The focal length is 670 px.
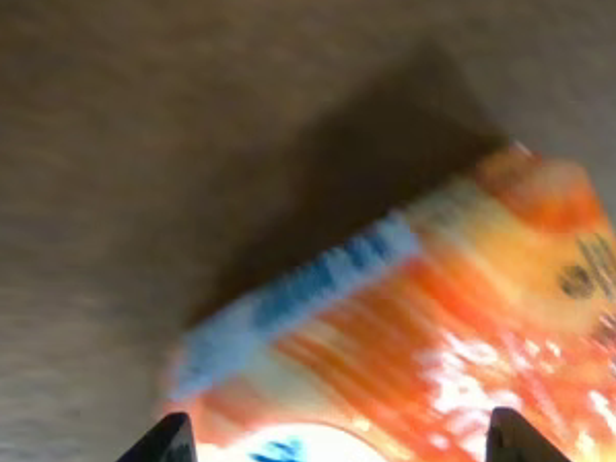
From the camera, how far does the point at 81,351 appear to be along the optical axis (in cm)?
12.7

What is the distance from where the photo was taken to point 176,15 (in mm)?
113

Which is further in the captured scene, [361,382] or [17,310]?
[17,310]

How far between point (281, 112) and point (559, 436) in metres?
0.071

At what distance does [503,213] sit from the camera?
10.0 cm

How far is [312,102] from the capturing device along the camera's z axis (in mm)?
118

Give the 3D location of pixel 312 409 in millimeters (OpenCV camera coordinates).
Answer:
(1, 27, 103)

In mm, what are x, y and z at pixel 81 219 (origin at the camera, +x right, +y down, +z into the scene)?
(-40, -2, 121)

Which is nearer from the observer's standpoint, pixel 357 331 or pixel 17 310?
pixel 357 331

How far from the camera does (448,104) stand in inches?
4.70

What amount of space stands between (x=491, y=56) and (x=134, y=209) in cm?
6.9

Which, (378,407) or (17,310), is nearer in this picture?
(378,407)

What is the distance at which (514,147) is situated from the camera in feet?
0.397

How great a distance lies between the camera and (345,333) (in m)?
0.103

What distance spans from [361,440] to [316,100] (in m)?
0.057

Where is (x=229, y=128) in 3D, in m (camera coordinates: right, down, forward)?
(-0.014, -0.018, 0.118)

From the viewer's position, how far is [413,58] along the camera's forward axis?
0.384 ft

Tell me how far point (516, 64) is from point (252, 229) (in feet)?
0.185

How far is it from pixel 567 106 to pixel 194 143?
0.068m

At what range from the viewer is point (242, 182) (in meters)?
0.121

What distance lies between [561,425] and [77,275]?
0.087 meters
